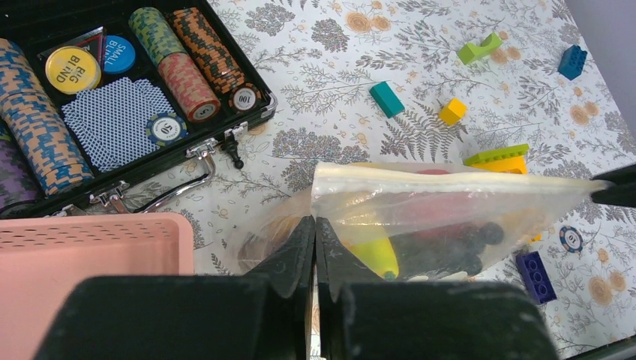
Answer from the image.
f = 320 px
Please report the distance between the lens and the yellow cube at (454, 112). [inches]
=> Roughly 18 inches from the viewpoint.
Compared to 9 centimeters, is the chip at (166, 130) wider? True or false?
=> false
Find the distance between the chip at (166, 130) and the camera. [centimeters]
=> Close to 34 centimeters.
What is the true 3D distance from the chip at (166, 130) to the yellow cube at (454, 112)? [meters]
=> About 0.38 meters apart.
